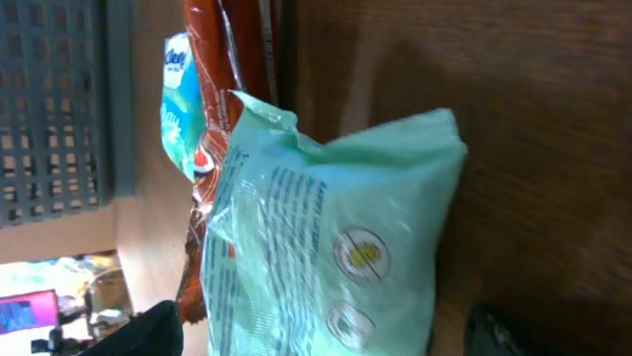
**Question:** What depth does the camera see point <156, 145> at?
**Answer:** About 421 millimeters

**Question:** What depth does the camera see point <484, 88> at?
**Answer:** About 90 millimeters

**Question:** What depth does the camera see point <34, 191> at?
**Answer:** About 511 millimeters

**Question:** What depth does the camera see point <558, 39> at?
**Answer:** About 76 millimeters

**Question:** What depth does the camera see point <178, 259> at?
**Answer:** About 371 millimeters

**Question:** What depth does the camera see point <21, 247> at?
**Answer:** About 765 millimeters

